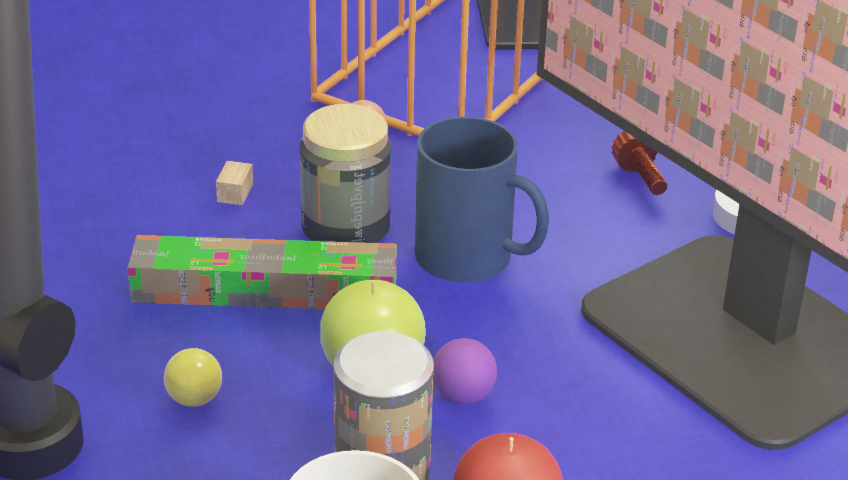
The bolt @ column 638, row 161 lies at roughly 1.5 metres from the camera.
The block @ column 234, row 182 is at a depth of 1.5 metres.
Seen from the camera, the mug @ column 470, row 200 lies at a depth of 1.4 metres.
